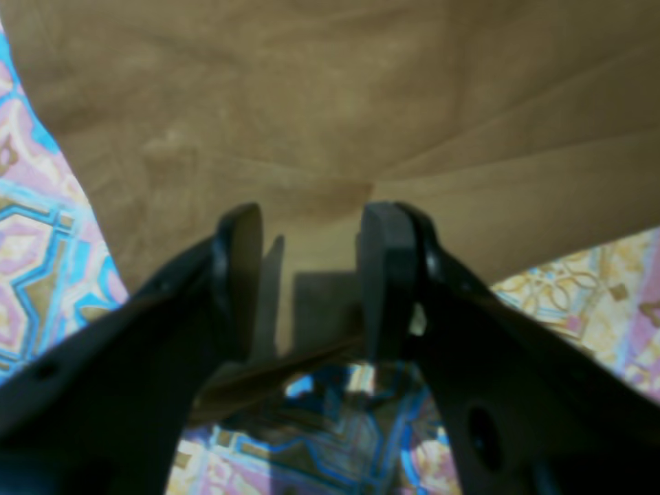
How far into the scene is pixel (71,234), counting from the camera?
A) 0.18 metres
B) 0.33 metres
C) 0.59 metres
Answer: A
From where this photo was taken, how far away is pixel (129,282)?
A) 0.10 metres
B) 0.18 metres
Answer: B
distance from camera to pixel (331,79)?
A) 0.18 metres
B) 0.06 metres
C) 0.32 metres
D) 0.10 metres
Answer: A
How far is pixel (10,311) from me, looking through this camera?
A) 0.18 metres
B) 0.39 metres
Answer: A
how far away is pixel (328,438) from pixel (71,234)
A) 0.16 metres
B) 0.08 metres
C) 0.74 metres
D) 0.35 metres
Answer: A
How much is the distance from pixel (10,311) to pixel (331,79)?
A) 0.20 metres
B) 0.32 metres
Answer: A
